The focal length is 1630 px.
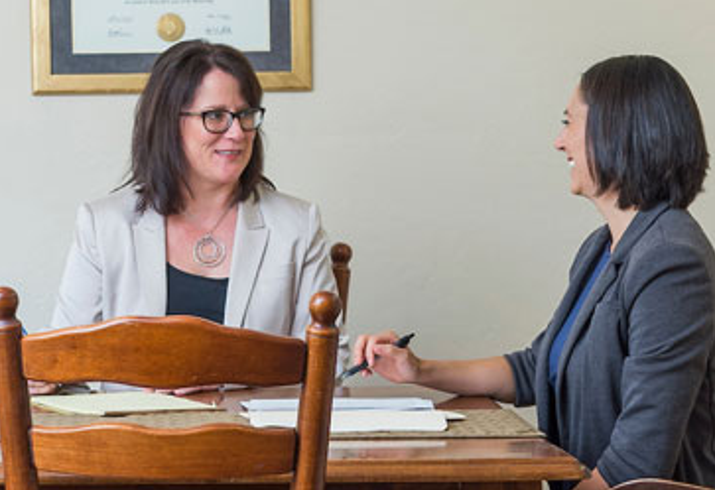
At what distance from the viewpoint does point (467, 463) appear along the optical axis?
219 cm

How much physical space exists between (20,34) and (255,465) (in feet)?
6.46

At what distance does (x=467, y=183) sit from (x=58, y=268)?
0.96 m

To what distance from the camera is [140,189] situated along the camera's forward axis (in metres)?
3.22

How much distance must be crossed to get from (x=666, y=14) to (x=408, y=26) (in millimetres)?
599

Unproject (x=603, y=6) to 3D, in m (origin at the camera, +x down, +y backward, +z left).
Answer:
(-0.55, -3.76, -0.57)

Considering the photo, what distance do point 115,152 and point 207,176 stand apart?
23.2 inches

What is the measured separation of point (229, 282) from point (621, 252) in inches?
33.6

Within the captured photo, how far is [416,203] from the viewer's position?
377 cm

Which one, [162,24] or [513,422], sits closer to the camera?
[513,422]

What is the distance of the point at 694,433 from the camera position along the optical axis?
263cm

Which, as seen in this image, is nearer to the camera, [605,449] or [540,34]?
[605,449]

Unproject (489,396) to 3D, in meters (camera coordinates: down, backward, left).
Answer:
(0.29, -3.08, -0.25)

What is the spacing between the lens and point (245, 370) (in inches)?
76.7

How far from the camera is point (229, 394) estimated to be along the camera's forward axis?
2.89m

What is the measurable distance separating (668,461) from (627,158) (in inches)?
20.3

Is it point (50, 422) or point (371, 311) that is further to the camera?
point (371, 311)

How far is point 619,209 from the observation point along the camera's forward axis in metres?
2.74

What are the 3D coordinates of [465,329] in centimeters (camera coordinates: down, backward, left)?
(20, -378, -25)

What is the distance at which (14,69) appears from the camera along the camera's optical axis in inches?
145

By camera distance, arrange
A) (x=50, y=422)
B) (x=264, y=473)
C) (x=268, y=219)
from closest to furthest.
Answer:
(x=264, y=473)
(x=50, y=422)
(x=268, y=219)

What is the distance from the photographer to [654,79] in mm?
2691

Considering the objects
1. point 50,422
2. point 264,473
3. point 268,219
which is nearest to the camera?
point 264,473
